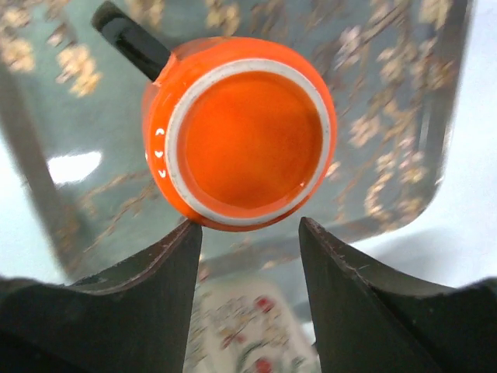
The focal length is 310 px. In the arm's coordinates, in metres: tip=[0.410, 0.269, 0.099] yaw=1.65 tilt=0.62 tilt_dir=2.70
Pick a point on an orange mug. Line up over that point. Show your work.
Orange mug: at (241, 118)
Going straight down, the gripper lands at: (249, 222)
Gap right in the picture ≈ -0.006 m
Gap up in the picture ≈ 0.052 m
Picture right, in the arm's axes = (cos(yaw), sin(yaw)) = (cos(1.65), sin(1.65)) = (-0.079, 0.997)
Picture up, in the arm's axes = (-sin(yaw), cos(yaw)) = (-0.997, -0.079)
Move = gap right × picture right + gap up × picture up = -0.006 × (-0.079, 0.997) + 0.052 × (-0.997, -0.079) = (-0.051, -0.010) m
Goal = tip + move = (0.410, 0.269) + (-0.051, -0.010) = (0.359, 0.259) m
Length of the move = √((-0.051)² + (-0.010)²) = 0.052 m
Lined up to begin with (within 0.02 m)? 0.052 ≥ 0.02, so no
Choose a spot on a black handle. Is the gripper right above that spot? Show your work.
Black handle: at (145, 52)
Going straight down, the gripper lands at: (249, 222)
Gap right in the picture ≈ -0.039 m
Gap up in the picture ≈ 0.076 m
Picture right, in the arm's axes = (cos(yaw), sin(yaw)) = (cos(1.65), sin(1.65)) = (-0.079, 0.997)
Picture up, in the arm's axes = (-sin(yaw), cos(yaw)) = (-0.997, -0.079)
Move = gap right × picture right + gap up × picture up = -0.039 × (-0.079, 0.997) + 0.076 × (-0.997, -0.079) = (-0.073, -0.045) m
Goal = tip + move = (0.410, 0.269) + (-0.073, -0.045) = (0.337, 0.224) m
Length of the move = √((-0.073)² + (-0.045)²) = 0.086 m
Lined up (within 0.02 m)? 0.086 ≥ 0.02, so no
